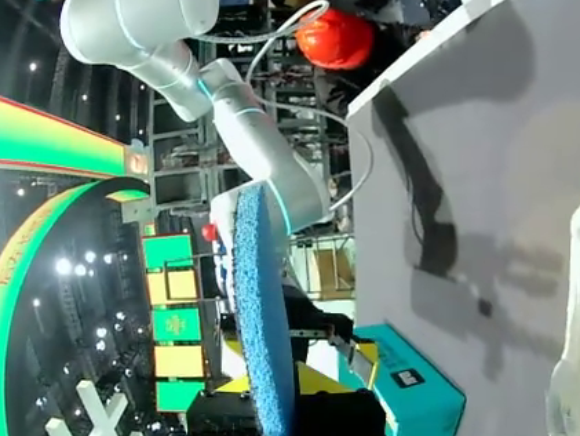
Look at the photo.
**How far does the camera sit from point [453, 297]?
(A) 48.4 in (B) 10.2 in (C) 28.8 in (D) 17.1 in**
(D) 17.1 in

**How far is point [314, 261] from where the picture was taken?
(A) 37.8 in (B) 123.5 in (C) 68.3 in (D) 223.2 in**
(B) 123.5 in

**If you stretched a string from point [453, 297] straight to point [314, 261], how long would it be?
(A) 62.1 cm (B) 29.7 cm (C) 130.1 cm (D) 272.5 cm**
(D) 272.5 cm

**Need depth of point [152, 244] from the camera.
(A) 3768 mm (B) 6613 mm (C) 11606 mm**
(B) 6613 mm

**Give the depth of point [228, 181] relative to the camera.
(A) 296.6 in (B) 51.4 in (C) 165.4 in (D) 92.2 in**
(D) 92.2 in

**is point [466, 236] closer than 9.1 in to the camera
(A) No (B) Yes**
(A) No

